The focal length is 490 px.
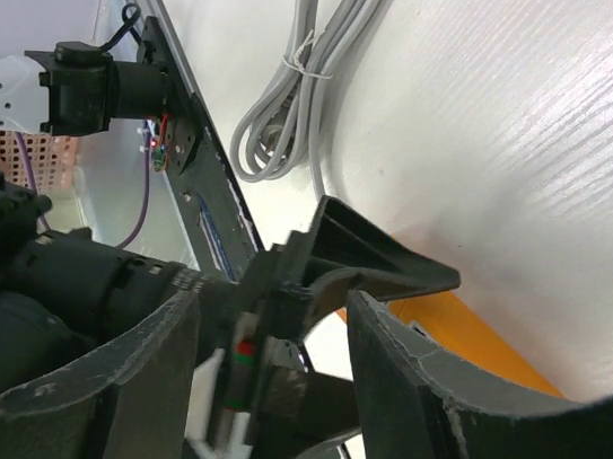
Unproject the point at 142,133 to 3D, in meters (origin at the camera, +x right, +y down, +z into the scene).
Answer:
(-0.219, -0.127, 0.640)

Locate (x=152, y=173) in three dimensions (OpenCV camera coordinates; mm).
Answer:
(-200, -73, 626)

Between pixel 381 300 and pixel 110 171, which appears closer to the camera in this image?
pixel 381 300

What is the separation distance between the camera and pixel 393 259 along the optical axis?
23.7 cm

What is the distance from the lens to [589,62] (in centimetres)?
21.1

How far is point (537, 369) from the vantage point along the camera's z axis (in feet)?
0.781

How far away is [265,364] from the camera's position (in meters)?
0.186

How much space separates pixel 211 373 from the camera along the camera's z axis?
0.593 feet

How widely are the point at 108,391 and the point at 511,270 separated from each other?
21.7cm

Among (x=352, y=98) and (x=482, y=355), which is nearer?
(x=482, y=355)

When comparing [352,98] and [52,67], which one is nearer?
[352,98]

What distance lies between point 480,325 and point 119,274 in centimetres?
18.2

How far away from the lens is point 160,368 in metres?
0.098

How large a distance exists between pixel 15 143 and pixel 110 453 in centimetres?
96.7

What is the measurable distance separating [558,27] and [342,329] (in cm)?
22.5

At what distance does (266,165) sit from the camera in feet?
1.159

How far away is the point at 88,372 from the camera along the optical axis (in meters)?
0.082

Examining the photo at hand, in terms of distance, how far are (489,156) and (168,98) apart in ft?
1.297

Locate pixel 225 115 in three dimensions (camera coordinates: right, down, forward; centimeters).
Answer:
(-7.8, -10.8, 46.4)

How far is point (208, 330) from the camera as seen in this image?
0.203m

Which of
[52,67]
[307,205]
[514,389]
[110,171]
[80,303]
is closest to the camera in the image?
[514,389]

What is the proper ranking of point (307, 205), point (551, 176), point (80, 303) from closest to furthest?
1. point (80, 303)
2. point (551, 176)
3. point (307, 205)

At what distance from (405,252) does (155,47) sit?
1.467 ft
